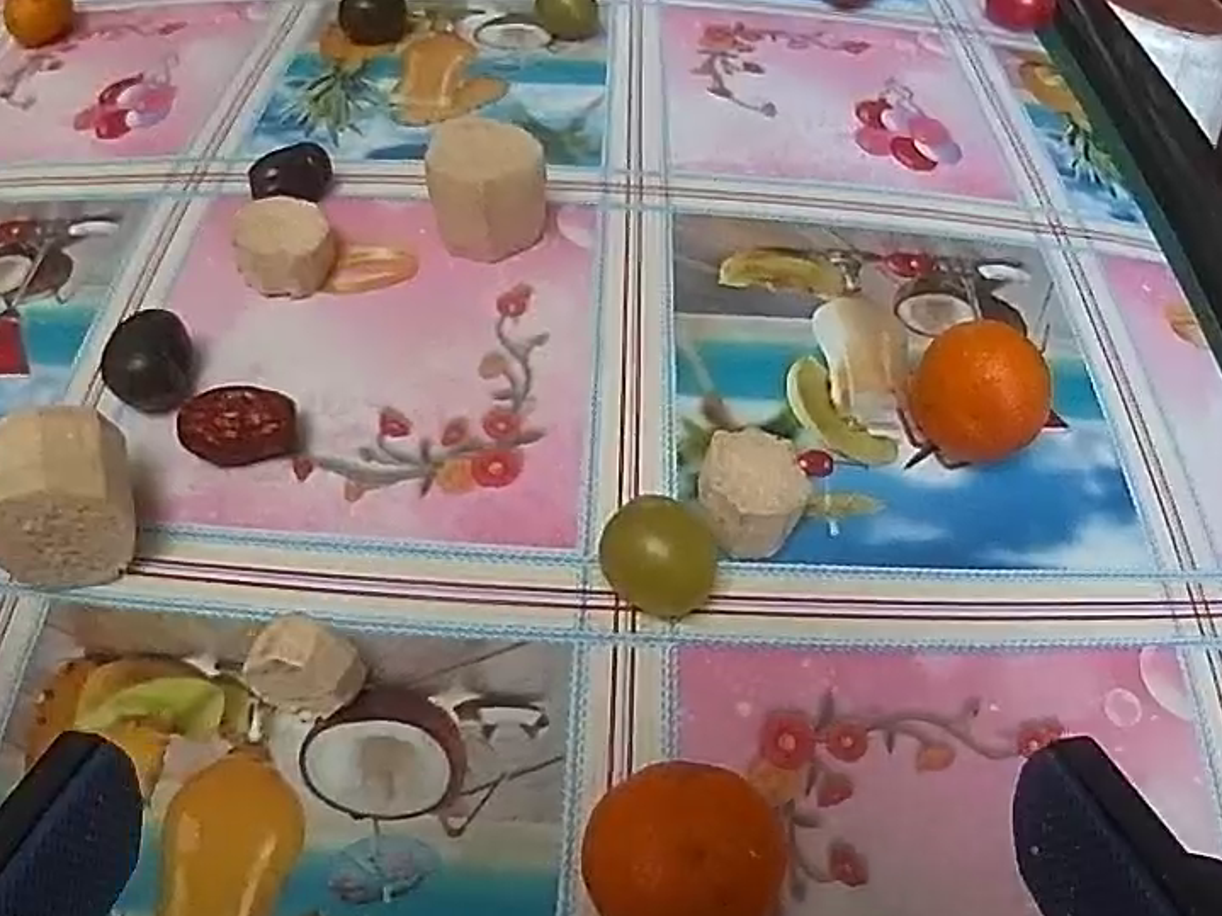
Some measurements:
Which of the green fruit near (655, 556) or the orange near (684, 855) sits with a smaller gap to the image's lower border?
[A] the orange
[B] the green fruit
Answer:
[A]
Were the photo printed and hung upside down on a wall, which of the orange near (684, 855) or the green fruit near (655, 556) would be seen nearer the ceiling?
[A] the green fruit
[B] the orange
Answer:
[B]
